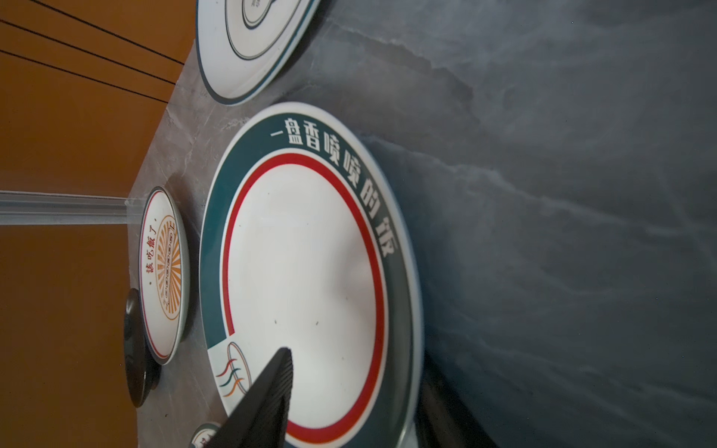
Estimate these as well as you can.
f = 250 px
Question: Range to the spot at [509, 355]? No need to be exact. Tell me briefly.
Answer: Maybe 8 centimetres.

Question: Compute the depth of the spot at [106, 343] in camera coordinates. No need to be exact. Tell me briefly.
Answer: Approximately 46 centimetres.

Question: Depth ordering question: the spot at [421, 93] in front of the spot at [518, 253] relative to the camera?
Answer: Nope.

